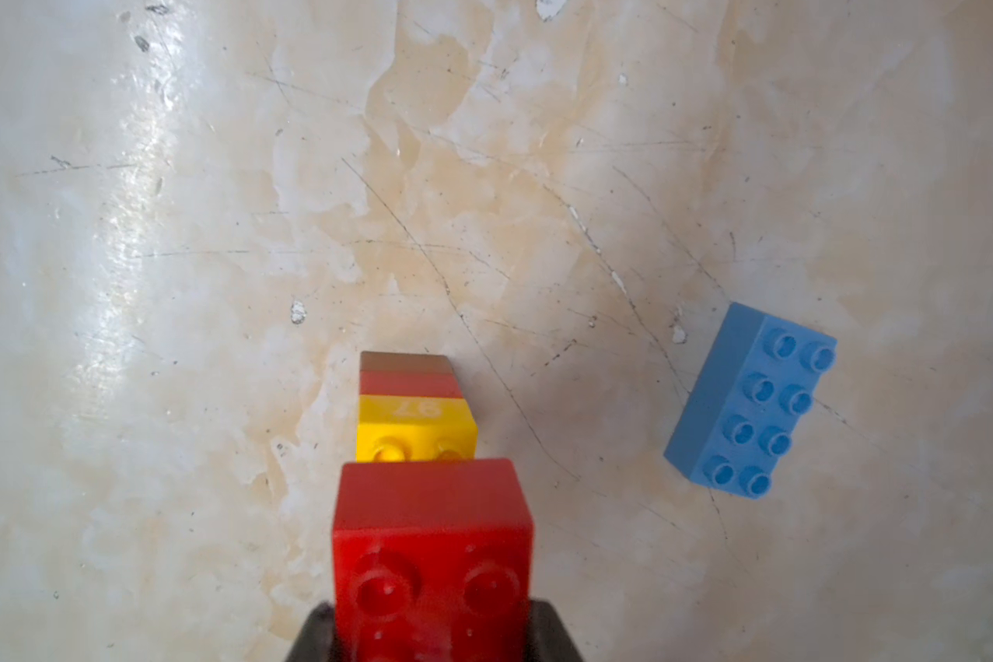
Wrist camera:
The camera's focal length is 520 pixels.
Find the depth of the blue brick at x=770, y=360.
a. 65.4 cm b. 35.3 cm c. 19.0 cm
c

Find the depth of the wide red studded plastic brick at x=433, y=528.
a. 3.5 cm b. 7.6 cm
b

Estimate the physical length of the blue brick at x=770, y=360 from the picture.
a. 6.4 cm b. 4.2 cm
a

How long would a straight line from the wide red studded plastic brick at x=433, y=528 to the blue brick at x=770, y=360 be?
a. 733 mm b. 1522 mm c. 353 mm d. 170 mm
d

